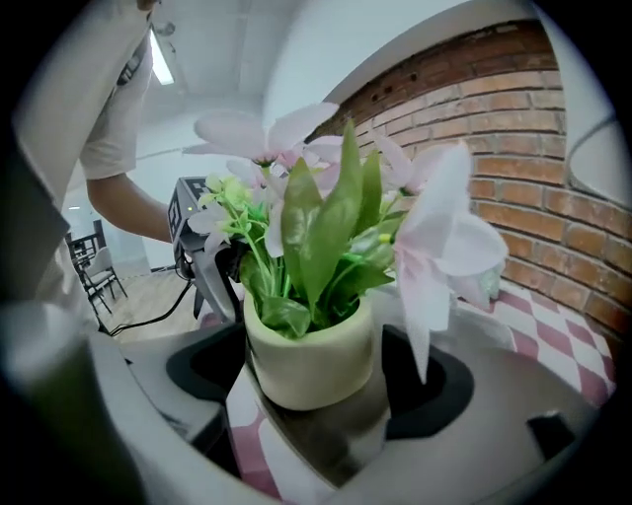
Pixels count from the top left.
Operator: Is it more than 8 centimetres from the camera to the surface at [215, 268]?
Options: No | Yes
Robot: Yes
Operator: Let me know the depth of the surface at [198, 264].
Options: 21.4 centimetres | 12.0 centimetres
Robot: 12.0 centimetres
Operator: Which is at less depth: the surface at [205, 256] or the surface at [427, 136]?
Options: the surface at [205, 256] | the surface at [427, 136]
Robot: the surface at [205, 256]
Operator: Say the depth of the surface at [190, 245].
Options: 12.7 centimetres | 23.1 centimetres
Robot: 12.7 centimetres
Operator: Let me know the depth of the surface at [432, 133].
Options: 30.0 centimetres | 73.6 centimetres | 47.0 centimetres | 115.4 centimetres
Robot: 30.0 centimetres
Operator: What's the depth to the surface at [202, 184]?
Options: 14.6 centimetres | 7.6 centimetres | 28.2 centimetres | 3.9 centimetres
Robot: 14.6 centimetres
